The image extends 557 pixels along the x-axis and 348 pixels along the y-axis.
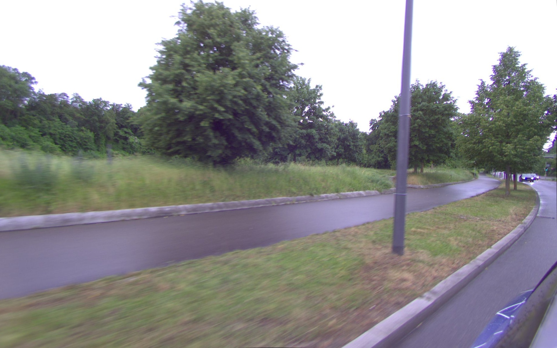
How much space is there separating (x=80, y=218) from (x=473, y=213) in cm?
1107

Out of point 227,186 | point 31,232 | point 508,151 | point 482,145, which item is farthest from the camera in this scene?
point 482,145

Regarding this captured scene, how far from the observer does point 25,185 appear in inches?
251

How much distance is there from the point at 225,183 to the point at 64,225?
455 centimetres

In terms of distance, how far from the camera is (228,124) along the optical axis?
10.6 meters

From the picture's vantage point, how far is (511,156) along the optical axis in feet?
48.7

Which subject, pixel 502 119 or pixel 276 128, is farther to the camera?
pixel 502 119

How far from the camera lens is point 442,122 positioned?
25499 millimetres

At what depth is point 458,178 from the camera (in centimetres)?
3220

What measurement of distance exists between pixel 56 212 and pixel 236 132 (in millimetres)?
5653

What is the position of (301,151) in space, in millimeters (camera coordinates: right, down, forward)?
(2551, -1717, 27139)

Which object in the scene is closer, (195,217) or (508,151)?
(195,217)

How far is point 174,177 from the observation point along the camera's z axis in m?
9.05

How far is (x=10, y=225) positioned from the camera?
5.50m

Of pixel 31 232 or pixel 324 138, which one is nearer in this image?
pixel 31 232

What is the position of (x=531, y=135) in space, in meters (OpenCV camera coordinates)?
(14.37, -1.89, 16.10)

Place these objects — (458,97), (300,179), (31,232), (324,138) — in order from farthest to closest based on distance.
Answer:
1. (324,138)
2. (458,97)
3. (300,179)
4. (31,232)

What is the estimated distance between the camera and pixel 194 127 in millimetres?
11631

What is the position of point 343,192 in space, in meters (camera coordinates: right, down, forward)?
(3.13, 0.98, 13.13)

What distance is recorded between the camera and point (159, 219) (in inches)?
275

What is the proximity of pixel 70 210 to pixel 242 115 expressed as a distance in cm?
615

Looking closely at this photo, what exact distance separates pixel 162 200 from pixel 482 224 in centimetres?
844

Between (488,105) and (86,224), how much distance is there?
67.5 feet
